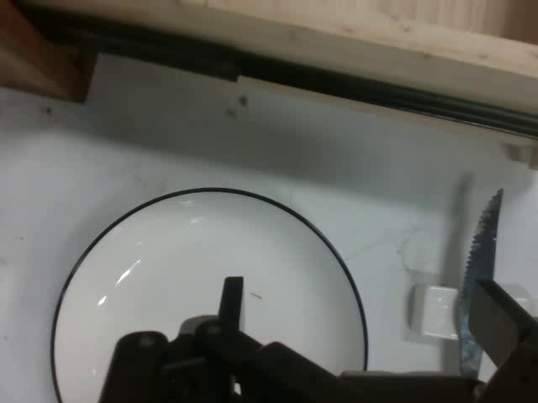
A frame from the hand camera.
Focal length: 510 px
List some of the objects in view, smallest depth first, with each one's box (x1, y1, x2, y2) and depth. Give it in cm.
wooden drawer: [18, 0, 538, 145]; 21.5 cm
serrated metal knife: [458, 189, 503, 379]; 29.3 cm
white plate: [52, 189, 367, 403]; 31.4 cm

